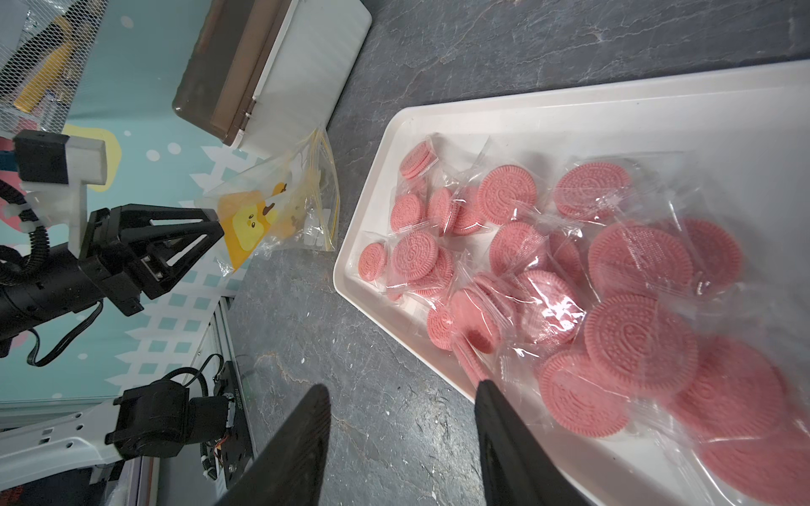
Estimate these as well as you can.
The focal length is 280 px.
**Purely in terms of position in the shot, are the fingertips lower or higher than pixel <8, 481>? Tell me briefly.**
In the shot, the fingertips appear higher than pixel <8, 481>.

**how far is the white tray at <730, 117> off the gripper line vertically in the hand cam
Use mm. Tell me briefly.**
76 mm up in the tool frame.

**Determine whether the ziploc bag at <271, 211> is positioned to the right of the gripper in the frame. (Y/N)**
N.

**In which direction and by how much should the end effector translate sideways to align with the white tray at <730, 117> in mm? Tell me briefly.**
Around 191 mm right.

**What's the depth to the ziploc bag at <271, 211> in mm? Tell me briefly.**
Somewhere near 351 mm.

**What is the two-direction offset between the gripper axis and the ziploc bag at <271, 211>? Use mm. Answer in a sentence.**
Move 159 mm left and 35 mm down.

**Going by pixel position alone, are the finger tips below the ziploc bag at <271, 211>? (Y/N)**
Y.

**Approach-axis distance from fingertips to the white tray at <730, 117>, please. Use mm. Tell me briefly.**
Looks like 116 mm.

